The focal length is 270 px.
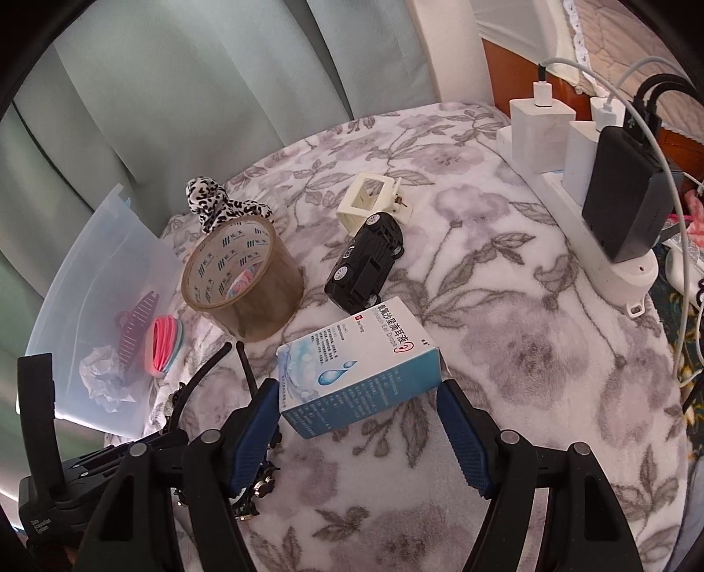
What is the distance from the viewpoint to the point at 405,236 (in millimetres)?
194

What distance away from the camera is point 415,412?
0.438 ft

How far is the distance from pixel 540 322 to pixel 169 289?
40.6 cm

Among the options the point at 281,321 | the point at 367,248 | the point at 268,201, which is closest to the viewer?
the point at 367,248

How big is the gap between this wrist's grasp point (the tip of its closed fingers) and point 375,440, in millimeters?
35

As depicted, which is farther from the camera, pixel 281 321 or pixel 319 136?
pixel 319 136

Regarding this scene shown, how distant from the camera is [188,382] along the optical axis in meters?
0.21

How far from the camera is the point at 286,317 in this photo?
0.20 m

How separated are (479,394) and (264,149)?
443 mm

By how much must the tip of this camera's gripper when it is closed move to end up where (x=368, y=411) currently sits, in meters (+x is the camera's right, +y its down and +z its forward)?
(0.004, 0.007, -0.018)

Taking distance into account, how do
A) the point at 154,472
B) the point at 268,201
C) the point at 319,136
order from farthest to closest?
the point at 319,136 → the point at 268,201 → the point at 154,472

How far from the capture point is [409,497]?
11.1 cm

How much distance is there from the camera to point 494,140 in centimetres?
21.7

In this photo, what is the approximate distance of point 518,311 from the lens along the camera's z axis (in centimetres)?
13.6

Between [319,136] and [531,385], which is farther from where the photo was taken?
[319,136]

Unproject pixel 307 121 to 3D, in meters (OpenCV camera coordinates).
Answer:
(-0.073, -0.277, 0.323)

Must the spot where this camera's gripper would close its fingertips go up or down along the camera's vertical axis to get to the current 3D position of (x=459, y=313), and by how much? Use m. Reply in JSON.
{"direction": "up", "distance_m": 0.035}

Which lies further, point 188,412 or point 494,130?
point 494,130

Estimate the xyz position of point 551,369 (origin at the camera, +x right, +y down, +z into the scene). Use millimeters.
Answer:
(102, 31, 113)

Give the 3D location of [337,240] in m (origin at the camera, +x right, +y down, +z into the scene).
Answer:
(-0.017, -0.059, 0.222)

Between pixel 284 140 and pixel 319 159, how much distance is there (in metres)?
0.09

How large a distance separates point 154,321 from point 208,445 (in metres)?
0.26

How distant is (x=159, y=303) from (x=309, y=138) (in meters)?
0.32

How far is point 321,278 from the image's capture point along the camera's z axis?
20.6 cm

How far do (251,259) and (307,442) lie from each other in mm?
167

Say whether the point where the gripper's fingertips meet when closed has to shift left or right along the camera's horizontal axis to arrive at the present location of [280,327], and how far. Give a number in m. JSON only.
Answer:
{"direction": "left", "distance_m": 0.059}

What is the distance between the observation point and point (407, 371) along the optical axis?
104 millimetres
